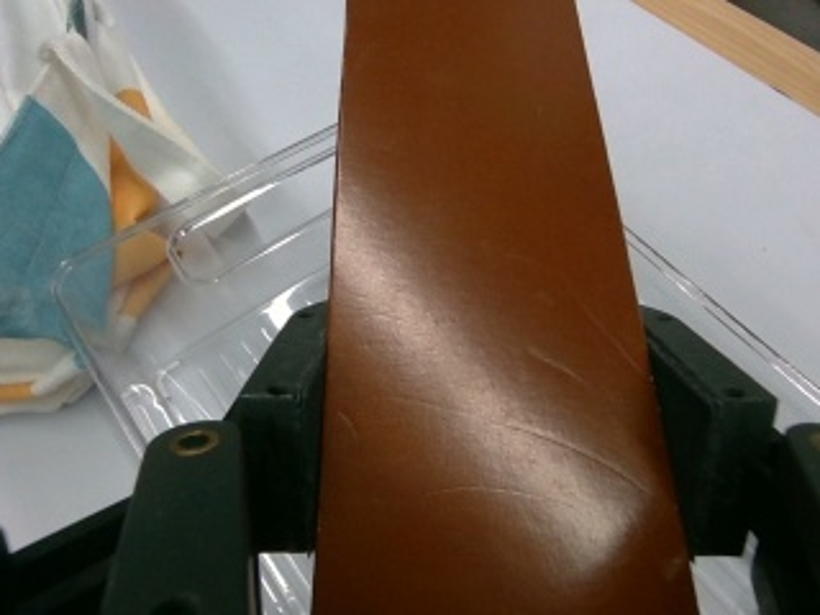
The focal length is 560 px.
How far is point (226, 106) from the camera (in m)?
0.307
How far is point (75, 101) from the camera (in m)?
0.213
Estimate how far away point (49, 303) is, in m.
0.172
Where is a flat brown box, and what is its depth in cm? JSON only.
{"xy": [477, 308], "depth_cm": 8.6}
